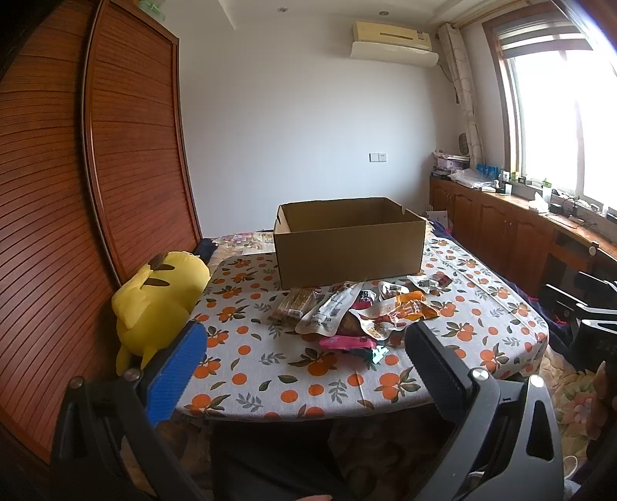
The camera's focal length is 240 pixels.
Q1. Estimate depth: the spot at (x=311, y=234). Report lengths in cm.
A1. 43 cm

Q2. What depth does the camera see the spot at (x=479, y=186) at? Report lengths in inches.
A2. 56 in

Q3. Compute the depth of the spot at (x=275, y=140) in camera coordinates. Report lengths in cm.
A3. 199 cm

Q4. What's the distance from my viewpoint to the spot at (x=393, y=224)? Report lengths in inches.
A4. 17 in

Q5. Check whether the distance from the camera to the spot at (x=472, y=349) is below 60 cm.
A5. yes

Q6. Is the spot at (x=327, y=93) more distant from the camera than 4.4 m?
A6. no

